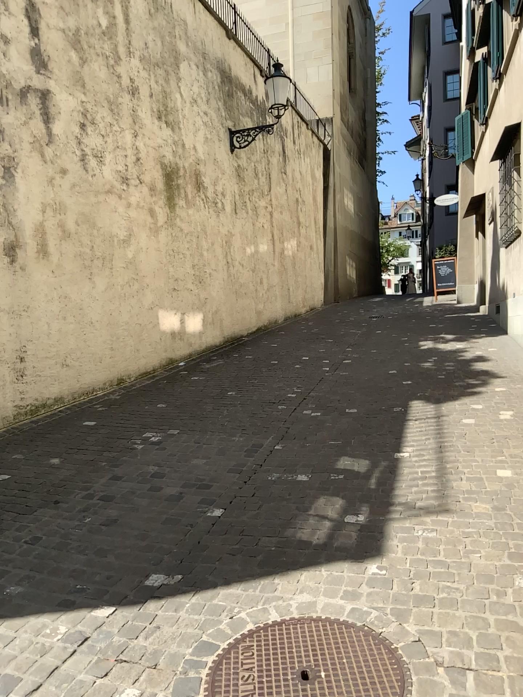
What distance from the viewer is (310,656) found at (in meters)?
2.19

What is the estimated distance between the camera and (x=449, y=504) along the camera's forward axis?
11.0ft

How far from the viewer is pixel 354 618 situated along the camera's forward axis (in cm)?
239

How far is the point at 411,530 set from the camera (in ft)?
10.1

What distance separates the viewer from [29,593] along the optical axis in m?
2.72

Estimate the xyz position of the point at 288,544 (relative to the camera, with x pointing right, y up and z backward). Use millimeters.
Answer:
(138, -1044, -3064)

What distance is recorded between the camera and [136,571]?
288 centimetres

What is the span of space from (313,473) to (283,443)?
747 millimetres

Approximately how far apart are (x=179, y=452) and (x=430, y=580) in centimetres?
254

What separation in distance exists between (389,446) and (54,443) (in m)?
2.81

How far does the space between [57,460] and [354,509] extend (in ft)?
7.94

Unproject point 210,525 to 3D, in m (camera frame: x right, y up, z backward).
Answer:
(-0.31, -1.04, -3.37)

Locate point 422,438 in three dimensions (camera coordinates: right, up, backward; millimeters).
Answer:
(1241, -715, -4523)

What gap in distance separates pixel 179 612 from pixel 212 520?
36.7 inches

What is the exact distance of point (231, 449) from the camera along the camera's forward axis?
4.71 meters

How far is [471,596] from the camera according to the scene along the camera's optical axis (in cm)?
246

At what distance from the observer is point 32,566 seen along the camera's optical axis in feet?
9.69

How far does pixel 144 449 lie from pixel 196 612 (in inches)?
94.7
